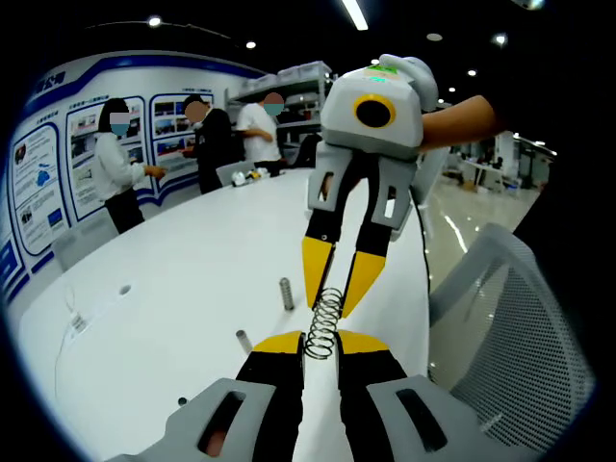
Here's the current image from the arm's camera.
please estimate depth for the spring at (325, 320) 0.127 metres
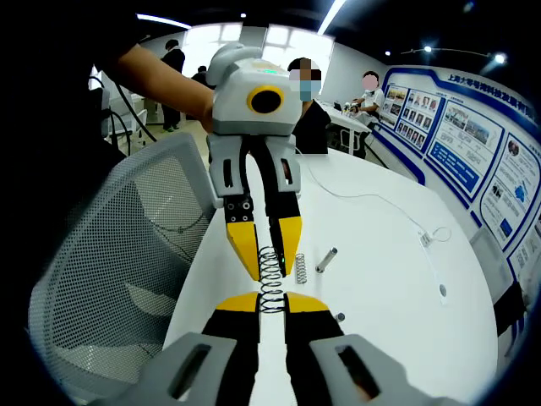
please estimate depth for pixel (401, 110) 2.539 metres
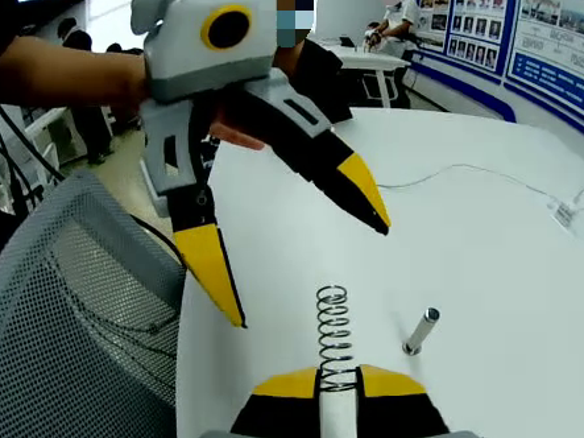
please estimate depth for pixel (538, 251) 0.273 metres
